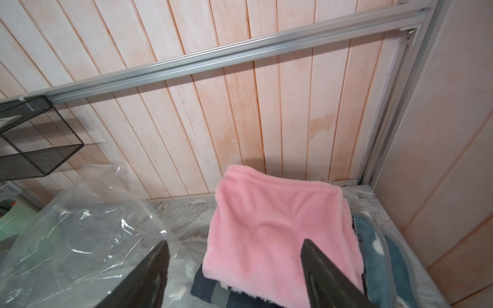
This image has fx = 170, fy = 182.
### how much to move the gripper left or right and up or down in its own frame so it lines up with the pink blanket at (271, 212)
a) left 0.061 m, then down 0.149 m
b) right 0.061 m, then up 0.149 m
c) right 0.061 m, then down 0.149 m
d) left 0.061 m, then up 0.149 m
c) right 0.061 m, then down 0.149 m

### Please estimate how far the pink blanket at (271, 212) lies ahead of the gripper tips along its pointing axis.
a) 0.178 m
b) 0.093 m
a) 0.178 m

